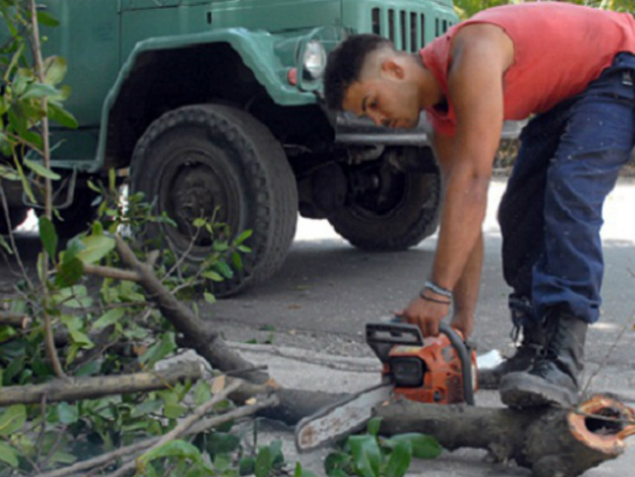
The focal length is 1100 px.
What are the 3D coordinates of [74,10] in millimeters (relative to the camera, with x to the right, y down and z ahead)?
(-1518, -1420, 6825)

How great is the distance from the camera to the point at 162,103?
653cm

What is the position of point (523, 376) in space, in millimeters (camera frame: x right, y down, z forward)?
(535, 359, 2886)

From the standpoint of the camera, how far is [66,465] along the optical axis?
9.26ft

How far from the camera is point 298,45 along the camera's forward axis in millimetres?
5716

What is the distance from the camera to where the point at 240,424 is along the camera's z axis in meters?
3.24

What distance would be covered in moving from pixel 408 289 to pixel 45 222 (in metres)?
4.03

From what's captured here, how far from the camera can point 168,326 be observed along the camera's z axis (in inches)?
134

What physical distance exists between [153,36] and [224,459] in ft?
14.0

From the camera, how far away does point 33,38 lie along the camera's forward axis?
2.55 meters

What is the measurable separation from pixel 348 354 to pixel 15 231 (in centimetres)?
502

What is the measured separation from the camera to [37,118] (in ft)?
8.10

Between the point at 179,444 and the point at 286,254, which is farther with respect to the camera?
the point at 286,254

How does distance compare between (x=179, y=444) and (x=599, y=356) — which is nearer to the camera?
(x=179, y=444)

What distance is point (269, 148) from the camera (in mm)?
5877

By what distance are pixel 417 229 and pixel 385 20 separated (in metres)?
1.69

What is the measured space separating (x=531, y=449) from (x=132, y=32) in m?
4.48

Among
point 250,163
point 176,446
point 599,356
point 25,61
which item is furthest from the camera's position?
point 250,163

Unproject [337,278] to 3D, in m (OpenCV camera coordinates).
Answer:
(0.12, 0.24, 6.71)

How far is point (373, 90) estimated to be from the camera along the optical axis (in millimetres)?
3334

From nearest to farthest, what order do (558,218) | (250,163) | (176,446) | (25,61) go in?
(176,446), (25,61), (558,218), (250,163)

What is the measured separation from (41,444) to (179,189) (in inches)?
143

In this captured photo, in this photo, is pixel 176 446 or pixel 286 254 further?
pixel 286 254
